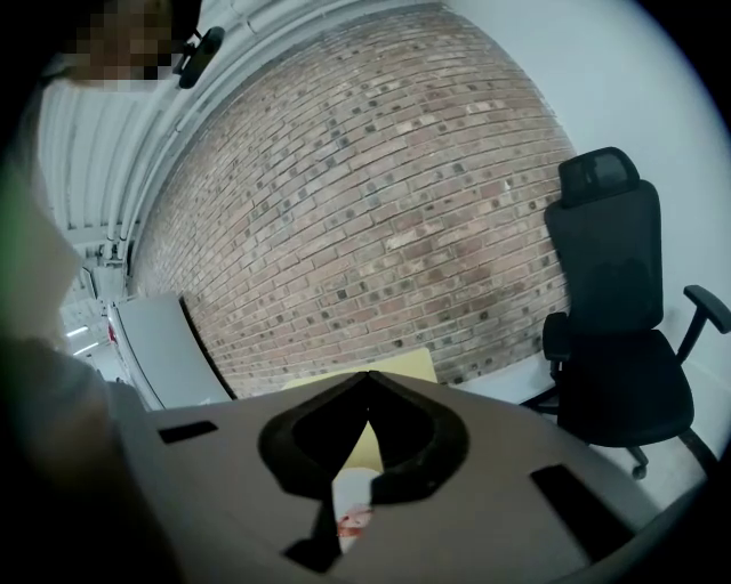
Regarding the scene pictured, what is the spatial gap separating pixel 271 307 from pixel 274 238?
34.8cm

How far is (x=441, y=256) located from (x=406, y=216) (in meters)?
0.20

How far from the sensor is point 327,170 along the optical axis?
2.042ft

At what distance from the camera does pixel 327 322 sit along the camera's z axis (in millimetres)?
775

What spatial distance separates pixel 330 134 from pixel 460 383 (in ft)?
4.23

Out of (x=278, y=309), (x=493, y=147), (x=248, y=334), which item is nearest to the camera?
(x=493, y=147)

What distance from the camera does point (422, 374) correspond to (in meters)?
0.41

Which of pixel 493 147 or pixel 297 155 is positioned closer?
pixel 493 147

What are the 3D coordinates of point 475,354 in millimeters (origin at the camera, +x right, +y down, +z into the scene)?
(492, 312, 677)

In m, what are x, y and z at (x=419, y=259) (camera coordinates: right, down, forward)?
(0.201, -0.101, 0.640)

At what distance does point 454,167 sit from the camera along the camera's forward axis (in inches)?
21.07

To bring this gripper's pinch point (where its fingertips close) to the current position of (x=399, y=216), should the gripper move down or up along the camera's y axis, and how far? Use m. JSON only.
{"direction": "up", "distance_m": 0.316}

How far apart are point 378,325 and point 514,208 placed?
0.74m

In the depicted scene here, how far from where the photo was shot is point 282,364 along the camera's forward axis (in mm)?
898

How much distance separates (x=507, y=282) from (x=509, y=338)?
26.5cm

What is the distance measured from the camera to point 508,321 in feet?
2.02

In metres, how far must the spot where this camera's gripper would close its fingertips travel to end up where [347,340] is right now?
0.70

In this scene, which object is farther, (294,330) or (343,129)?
(294,330)

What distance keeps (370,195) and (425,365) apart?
61.5 centimetres

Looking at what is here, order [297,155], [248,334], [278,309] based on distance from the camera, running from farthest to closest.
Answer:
[248,334] > [278,309] > [297,155]

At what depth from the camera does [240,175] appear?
692mm

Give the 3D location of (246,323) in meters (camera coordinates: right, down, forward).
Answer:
(-0.718, 0.224, 0.886)

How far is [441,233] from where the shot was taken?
1.978 feet

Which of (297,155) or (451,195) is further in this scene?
(297,155)

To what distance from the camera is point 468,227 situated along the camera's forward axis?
578 millimetres

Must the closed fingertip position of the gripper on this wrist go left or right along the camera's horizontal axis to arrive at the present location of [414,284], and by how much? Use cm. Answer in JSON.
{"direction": "right", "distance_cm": 19.1}

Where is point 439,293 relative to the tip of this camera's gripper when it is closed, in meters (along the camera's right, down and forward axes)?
(0.292, -0.021, 0.547)
